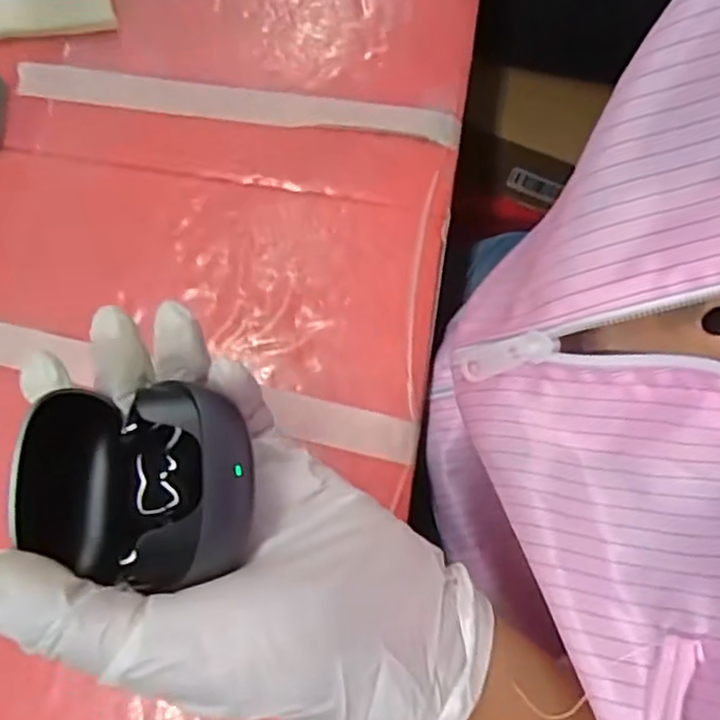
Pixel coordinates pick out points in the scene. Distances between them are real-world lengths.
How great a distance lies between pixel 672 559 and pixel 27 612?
16.3cm

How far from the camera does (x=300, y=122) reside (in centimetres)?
35.1

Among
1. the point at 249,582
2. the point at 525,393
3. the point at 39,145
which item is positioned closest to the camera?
the point at 249,582

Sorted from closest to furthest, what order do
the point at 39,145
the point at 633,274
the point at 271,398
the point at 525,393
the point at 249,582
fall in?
the point at 249,582, the point at 633,274, the point at 525,393, the point at 271,398, the point at 39,145

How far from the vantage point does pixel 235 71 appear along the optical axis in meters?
0.356

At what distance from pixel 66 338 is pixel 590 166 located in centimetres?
23.5

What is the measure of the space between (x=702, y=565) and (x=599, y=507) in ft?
0.100

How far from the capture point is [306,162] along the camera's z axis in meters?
0.344

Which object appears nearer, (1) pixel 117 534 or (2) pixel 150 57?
(1) pixel 117 534

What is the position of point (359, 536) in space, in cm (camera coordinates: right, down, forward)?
(0.0, 5.1, 20.2)

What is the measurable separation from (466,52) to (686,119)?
19.9 centimetres

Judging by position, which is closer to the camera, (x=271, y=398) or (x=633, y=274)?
(x=633, y=274)

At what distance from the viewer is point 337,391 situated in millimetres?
316

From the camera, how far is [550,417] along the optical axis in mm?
218

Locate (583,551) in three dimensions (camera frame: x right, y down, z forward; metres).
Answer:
(0.064, 0.055, 0.199)

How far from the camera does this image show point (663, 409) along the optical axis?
0.196m

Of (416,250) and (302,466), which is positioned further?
(416,250)

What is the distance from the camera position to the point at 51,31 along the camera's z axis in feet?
1.148

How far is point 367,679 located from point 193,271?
21.1cm

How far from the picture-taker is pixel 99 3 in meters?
0.351

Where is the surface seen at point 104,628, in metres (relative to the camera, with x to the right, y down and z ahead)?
(-0.060, 0.063, 0.162)

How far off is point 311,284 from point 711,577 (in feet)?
0.681

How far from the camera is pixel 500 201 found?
662mm
